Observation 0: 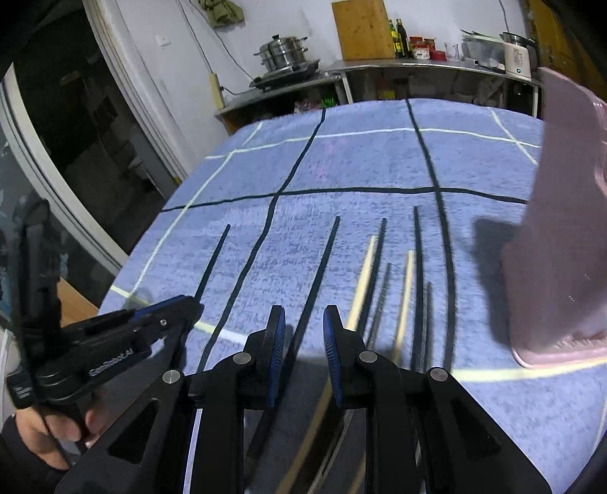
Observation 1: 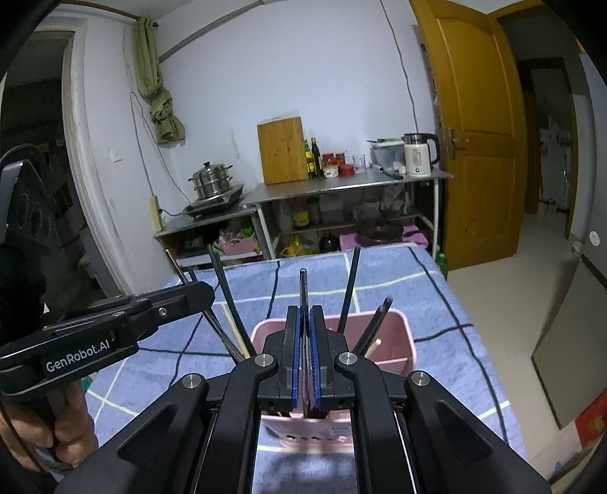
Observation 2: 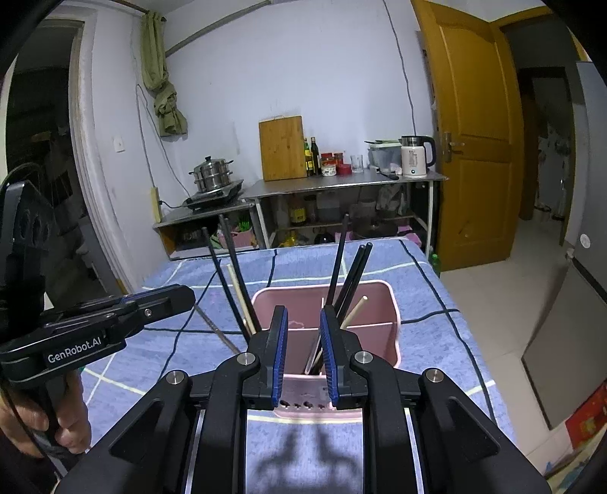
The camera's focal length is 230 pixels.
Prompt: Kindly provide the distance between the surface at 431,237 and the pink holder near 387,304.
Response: 56.6 inches

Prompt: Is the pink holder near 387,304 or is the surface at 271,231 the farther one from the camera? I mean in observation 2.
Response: the surface at 271,231

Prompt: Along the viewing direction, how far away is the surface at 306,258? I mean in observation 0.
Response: 7.4 inches

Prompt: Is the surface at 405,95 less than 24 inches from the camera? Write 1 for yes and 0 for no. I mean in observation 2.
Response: 0

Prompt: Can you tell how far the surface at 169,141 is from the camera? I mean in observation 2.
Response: 57.5 inches

